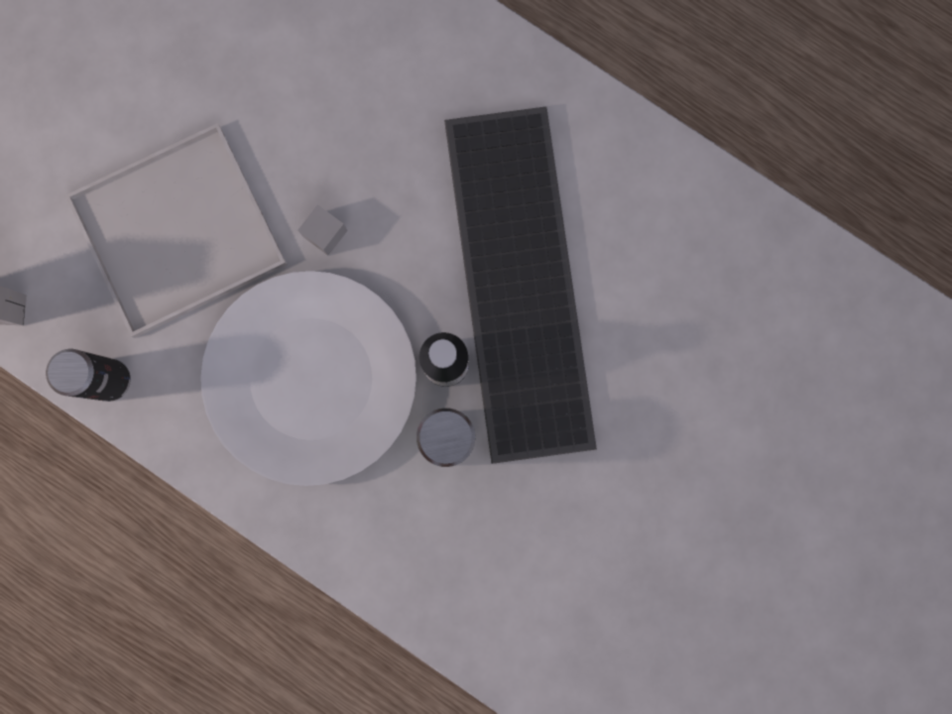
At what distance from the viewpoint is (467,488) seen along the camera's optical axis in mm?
1264

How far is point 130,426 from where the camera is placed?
1.270 m

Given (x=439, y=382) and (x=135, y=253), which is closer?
(x=439, y=382)

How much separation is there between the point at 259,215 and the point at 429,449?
0.377 meters

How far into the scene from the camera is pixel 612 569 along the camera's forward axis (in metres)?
1.256

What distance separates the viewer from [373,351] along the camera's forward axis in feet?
4.175

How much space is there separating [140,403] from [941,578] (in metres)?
1.006

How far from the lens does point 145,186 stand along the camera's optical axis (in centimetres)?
129.4

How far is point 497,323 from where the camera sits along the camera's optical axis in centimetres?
126.6

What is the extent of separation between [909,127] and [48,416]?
1.773 metres

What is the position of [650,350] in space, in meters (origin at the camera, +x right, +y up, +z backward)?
(0.216, 0.008, -1.280)

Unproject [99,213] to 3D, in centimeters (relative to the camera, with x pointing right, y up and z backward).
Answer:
(-47.2, 18.0, -129.1)

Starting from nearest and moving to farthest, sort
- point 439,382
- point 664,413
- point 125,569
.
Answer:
point 439,382 → point 664,413 → point 125,569

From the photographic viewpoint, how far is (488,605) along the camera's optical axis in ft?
4.107

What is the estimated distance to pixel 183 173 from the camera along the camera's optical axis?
1296 mm

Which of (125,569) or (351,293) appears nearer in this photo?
(351,293)

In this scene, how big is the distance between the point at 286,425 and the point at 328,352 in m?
0.104
